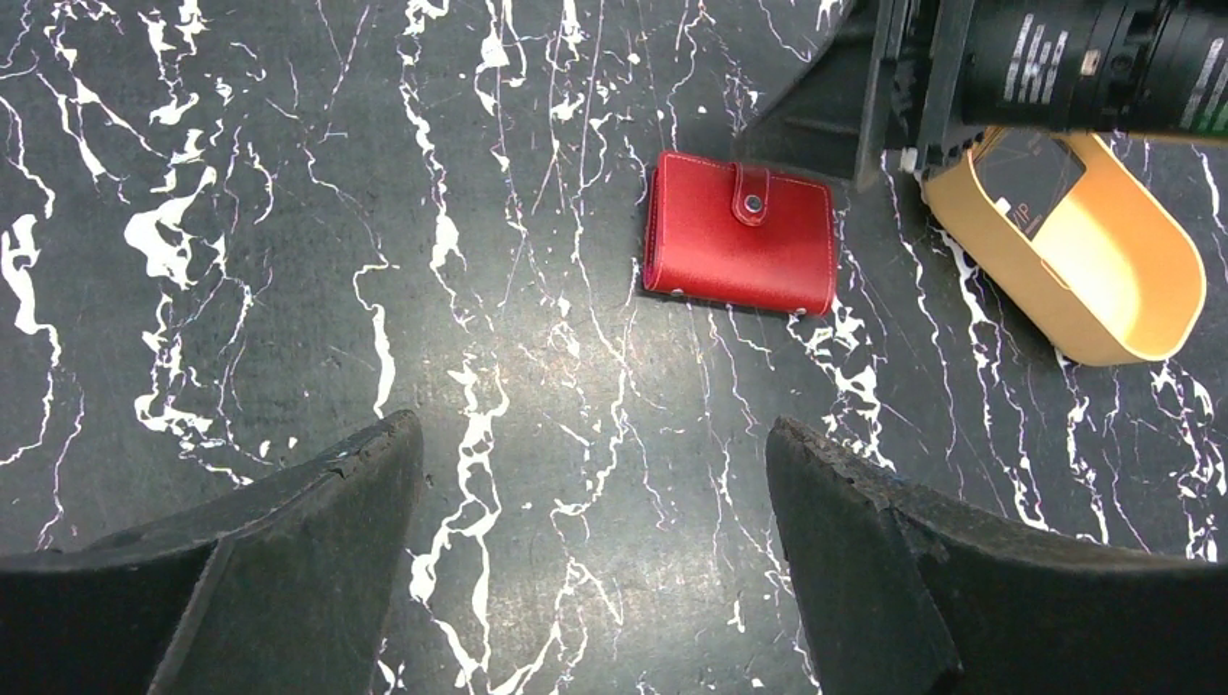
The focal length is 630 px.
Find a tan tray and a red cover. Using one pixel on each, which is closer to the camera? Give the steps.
Tan tray: at (1102, 278), depth: about 41.7 cm
Red cover: at (739, 239), depth: about 33.3 cm
Depths: 33.3 < 41.7
Answer: red cover
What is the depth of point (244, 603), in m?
0.076
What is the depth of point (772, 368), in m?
0.350
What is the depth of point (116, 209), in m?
0.277
